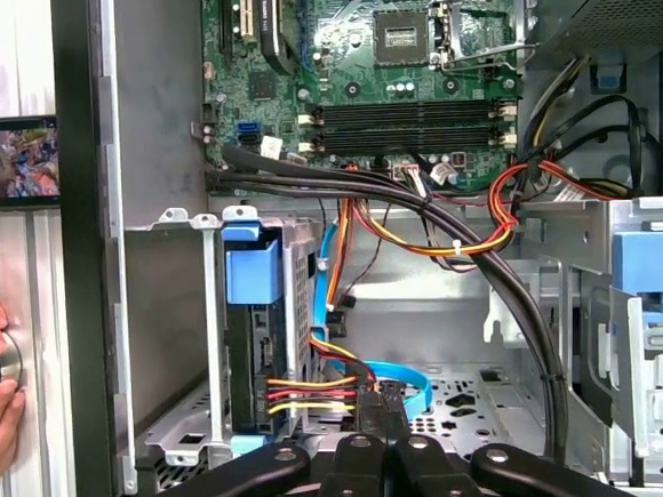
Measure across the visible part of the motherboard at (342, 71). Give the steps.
Physical size ~ 24.1 cm
Edges: (204, 71), (516, 71)
Apparent size = 516 - 204 = 312 px
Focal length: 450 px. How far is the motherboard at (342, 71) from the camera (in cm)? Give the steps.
Depth = focal length * physical size / apparent size = 450 * 24.1 / 312 = 34.8 cm
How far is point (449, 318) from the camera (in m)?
0.369
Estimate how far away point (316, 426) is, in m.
0.263
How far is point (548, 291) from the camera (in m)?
0.345
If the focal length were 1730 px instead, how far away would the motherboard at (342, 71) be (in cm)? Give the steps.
Depth = focal length * physical size / apparent size = 1730 * 24.1 / 312 = 133.6 cm
